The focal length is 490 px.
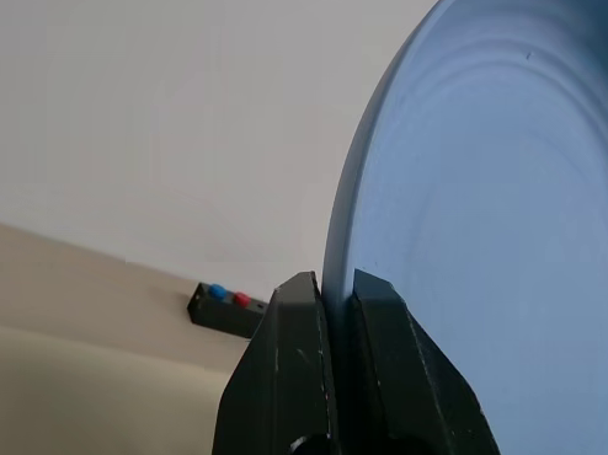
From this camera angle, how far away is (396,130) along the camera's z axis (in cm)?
12.3

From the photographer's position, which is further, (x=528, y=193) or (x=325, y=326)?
(x=528, y=193)

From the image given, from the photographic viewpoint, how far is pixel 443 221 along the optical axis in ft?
0.436

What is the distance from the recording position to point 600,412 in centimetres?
17.1

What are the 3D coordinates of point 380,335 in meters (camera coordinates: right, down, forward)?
(0.011, 0.016, 0.072)

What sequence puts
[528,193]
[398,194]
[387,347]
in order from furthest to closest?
1. [528,193]
2. [398,194]
3. [387,347]

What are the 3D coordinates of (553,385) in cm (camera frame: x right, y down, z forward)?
(8.0, 5.1, 15.6)

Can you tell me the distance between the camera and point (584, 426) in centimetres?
16.6

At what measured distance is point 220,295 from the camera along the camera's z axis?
64.2cm

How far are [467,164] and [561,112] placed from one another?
5.4 centimetres

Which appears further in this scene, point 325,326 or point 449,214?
point 449,214

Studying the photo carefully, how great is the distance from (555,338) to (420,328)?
0.108 metres

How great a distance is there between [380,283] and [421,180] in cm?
5.3

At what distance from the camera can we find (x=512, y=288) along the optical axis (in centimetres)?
14.7

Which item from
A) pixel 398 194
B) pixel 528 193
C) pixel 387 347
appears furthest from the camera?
pixel 528 193

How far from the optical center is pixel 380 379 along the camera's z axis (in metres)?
0.065

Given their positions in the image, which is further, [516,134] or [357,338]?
[516,134]

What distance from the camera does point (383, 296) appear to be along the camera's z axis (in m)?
0.080

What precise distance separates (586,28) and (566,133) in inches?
1.30

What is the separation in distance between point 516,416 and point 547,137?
0.294 ft

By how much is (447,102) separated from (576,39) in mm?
62

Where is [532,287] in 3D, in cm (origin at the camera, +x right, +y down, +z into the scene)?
(7.1, 1.9, 15.3)

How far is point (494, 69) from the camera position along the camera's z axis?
0.146m
